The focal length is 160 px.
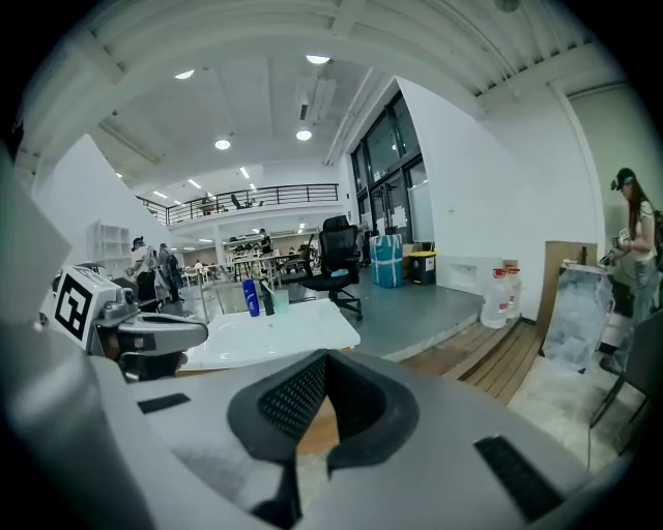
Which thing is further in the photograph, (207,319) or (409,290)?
(409,290)

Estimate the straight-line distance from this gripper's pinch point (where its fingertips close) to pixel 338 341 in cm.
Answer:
37.2

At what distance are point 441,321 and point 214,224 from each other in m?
6.554

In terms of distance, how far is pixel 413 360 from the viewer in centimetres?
95.8

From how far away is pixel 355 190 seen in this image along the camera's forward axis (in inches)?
212.18

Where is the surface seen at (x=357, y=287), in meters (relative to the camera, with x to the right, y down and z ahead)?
(0.478, 0.297, 2.761)

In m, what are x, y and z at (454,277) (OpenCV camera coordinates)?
(1.869, 0.109, 2.021)

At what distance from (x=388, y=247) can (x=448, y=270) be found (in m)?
1.017

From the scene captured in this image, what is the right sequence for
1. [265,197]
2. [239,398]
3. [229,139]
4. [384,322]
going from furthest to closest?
1. [265,197]
2. [229,139]
3. [384,322]
4. [239,398]

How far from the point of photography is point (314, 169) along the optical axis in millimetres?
5752

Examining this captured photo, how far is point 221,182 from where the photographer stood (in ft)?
16.673

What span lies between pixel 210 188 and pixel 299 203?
13.163ft

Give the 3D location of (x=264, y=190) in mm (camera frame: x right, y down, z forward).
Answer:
(-2533, -3048, 5339)

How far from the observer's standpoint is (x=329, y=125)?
409.3 centimetres

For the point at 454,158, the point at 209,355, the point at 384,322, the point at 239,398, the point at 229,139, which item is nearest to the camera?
the point at 239,398

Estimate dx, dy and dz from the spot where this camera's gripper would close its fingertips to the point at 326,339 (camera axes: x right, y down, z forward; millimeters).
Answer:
(-6, 159, 356)

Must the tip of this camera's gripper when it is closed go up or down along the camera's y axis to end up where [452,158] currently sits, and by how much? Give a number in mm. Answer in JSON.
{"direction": "up", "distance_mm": 1743}

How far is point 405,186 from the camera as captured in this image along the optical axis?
10.407 feet

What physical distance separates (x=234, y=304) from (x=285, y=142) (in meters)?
5.534

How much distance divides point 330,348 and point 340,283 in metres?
1.007

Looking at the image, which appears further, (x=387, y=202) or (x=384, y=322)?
(x=387, y=202)

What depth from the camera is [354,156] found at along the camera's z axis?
509.0cm

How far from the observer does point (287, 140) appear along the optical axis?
4383 mm

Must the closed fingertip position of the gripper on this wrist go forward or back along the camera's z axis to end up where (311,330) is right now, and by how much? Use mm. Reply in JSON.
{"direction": "forward", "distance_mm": 422}

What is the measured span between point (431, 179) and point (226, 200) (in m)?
6.649

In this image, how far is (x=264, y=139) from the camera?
160.20 inches

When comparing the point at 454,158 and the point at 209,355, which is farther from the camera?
the point at 454,158
